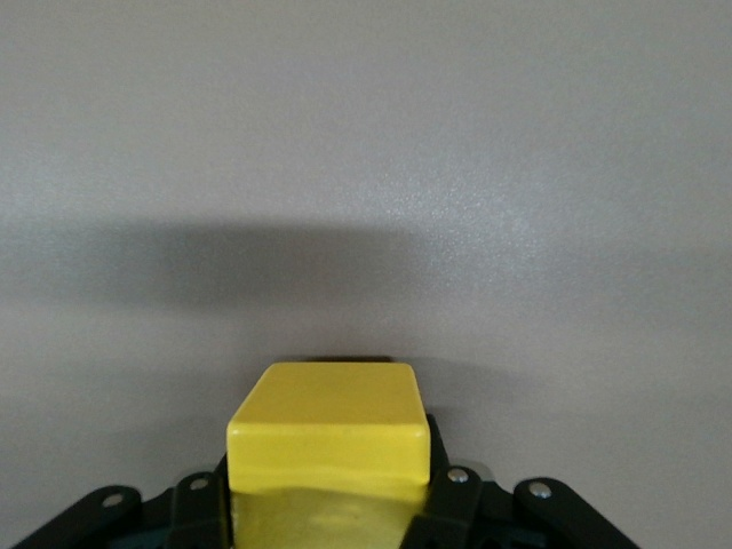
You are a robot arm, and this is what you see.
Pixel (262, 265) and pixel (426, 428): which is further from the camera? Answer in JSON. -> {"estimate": "pixel (262, 265)"}
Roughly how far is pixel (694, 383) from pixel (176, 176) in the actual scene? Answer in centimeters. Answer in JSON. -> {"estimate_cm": 20.5}
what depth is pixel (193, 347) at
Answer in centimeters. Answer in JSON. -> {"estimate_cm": 16.0}
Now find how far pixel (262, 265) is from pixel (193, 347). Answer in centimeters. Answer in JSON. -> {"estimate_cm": 3.9}
